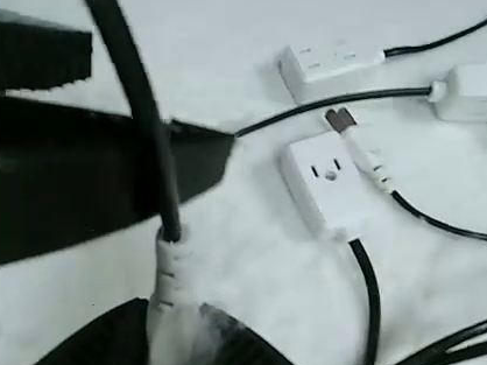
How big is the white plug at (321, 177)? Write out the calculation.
True size ≈ 5.6 cm
Edges: (303, 140), (353, 240)
Size in pixels = √((353 − 303)² + (240 − 140)²) = 112 px
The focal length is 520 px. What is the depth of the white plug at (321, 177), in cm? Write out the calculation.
Distance from the camera = focal length × true size / size in pixels = 520 × 5.6 / 112 = 26.0 cm
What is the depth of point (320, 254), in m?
0.26
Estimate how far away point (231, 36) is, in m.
0.33
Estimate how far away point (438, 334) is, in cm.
24.0
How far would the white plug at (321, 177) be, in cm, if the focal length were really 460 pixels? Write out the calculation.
Distance from the camera = focal length × true size / size in pixels = 460 × 5.6 / 112 = 23.0 cm
